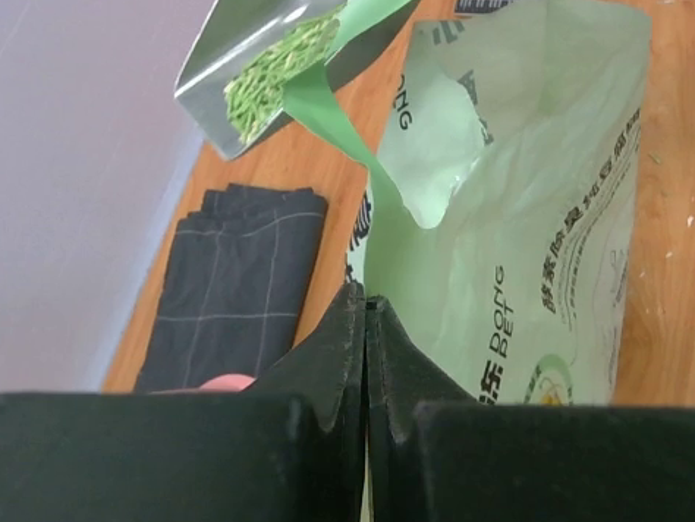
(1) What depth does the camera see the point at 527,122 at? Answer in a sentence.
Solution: Its depth is about 19 centimeters.
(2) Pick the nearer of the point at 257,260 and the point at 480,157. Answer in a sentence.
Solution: The closer one is the point at 480,157.
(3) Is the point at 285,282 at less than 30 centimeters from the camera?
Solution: No
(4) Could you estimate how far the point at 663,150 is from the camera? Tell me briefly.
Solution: Roughly 39 centimeters.
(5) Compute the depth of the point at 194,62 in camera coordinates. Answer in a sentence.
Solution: The point at 194,62 sits about 25 centimeters away.
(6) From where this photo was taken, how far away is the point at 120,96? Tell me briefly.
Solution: Estimated at 67 centimeters.
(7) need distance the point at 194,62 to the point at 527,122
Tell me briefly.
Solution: Best guess: 15 centimeters.
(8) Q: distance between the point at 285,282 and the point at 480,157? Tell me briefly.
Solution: 37 centimeters or so.
